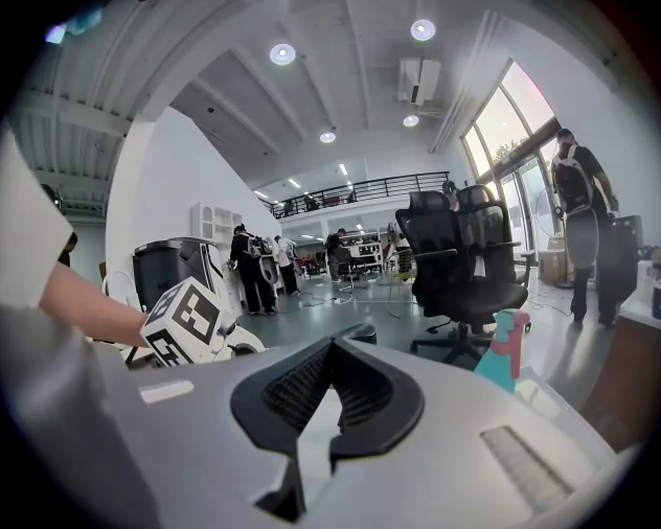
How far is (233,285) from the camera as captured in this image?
7.682ft

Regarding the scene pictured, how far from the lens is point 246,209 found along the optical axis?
3.257m

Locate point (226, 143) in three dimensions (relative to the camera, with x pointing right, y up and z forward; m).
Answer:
(-4.010, 4.587, 4.481)

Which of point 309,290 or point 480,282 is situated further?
point 309,290

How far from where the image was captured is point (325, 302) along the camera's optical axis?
2.694 metres

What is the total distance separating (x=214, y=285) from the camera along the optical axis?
48.41 inches

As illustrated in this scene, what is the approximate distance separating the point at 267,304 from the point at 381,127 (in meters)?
6.615

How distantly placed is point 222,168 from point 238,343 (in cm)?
378.3

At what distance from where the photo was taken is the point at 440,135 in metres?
3.601

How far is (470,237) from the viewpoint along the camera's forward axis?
35.90 inches

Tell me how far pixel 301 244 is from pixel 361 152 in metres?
4.366

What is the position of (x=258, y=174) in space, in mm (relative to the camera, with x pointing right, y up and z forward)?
(-3023, 3780, 5746)

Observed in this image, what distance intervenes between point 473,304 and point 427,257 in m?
0.290

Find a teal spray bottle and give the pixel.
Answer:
(502, 351)

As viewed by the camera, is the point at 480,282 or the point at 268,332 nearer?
the point at 480,282

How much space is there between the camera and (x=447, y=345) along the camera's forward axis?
795 mm

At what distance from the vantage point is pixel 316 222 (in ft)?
19.318

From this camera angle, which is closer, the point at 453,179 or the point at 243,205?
the point at 243,205
